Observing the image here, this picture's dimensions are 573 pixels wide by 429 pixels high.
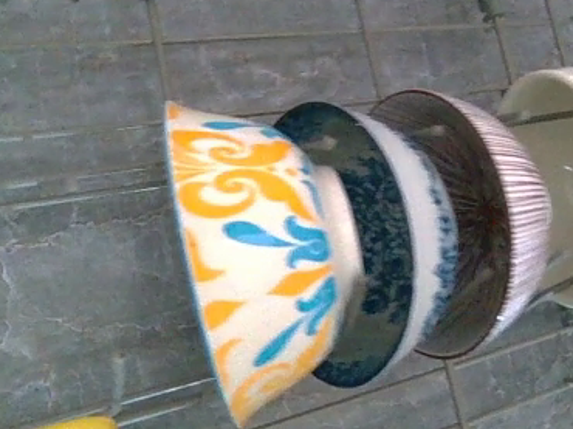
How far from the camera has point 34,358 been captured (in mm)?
282

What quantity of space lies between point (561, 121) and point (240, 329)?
0.653ft

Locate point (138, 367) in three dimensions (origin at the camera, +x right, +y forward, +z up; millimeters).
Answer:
(-68, 293, -72)

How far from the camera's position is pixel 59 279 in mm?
292

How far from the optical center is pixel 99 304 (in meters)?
0.294

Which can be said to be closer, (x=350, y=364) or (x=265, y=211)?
(x=265, y=211)

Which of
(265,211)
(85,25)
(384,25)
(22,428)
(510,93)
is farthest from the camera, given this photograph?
(384,25)

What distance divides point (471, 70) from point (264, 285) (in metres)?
0.265

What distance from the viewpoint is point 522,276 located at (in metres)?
0.213

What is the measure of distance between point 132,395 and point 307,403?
0.085 metres

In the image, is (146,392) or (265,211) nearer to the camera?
(265,211)

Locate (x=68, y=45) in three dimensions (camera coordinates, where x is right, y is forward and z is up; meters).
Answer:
(-0.106, 0.312, 0.083)

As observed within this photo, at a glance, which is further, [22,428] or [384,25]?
[384,25]

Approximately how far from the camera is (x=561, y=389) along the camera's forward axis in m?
0.349

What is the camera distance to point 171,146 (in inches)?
7.41

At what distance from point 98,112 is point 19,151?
40mm

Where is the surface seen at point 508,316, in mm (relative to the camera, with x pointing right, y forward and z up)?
(84, 221, -39)

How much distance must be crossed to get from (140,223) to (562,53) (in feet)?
1.000

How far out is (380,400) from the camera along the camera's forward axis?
1.053 ft

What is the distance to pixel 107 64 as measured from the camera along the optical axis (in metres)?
0.320

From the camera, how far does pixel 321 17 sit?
36.0 cm

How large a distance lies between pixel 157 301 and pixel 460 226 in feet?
0.504

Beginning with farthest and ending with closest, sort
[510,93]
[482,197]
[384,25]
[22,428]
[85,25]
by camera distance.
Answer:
1. [384,25]
2. [85,25]
3. [510,93]
4. [22,428]
5. [482,197]
